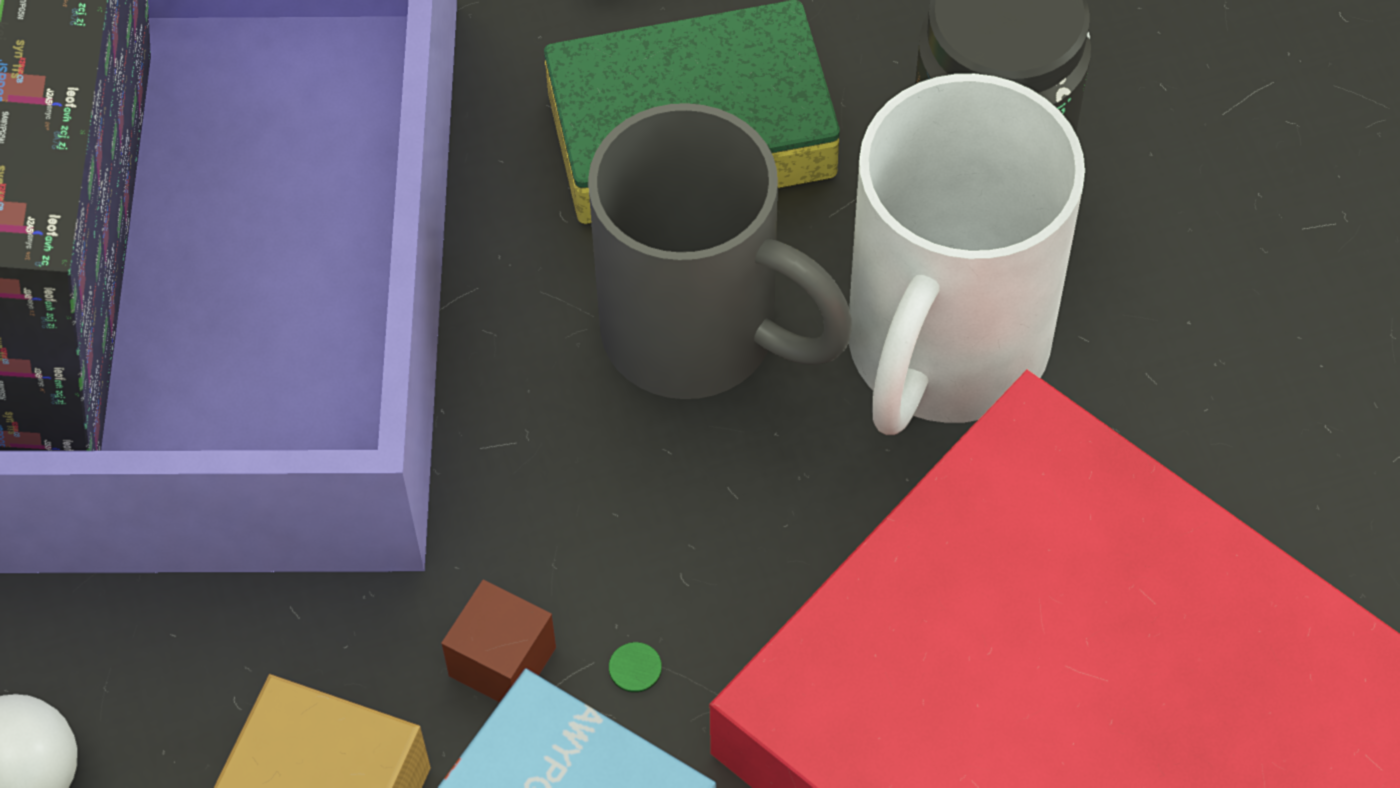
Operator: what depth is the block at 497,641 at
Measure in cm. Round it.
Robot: Roughly 94 centimetres
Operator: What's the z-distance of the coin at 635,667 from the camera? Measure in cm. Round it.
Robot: Roughly 97 centimetres
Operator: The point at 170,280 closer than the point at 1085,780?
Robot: Nope
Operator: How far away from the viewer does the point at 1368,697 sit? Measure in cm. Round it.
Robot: Roughly 91 centimetres
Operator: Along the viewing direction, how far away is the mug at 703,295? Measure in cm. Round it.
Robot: Roughly 96 centimetres
